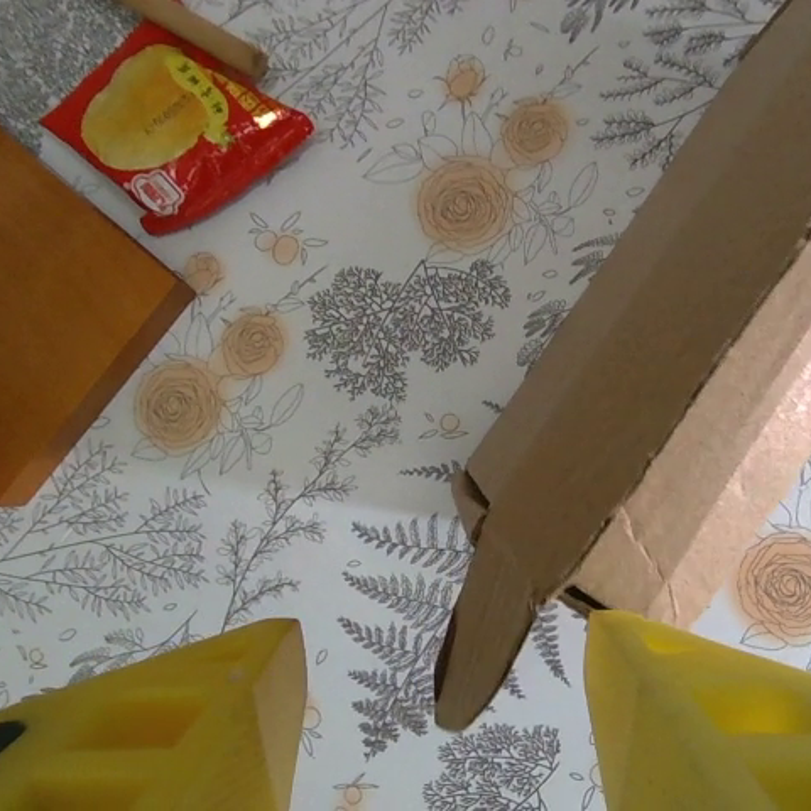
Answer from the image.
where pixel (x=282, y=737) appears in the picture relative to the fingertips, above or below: below
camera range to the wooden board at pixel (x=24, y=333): 27.2 cm
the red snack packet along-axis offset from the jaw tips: 22.0 cm
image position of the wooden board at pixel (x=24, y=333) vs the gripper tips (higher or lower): higher
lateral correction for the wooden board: left 17.3 cm
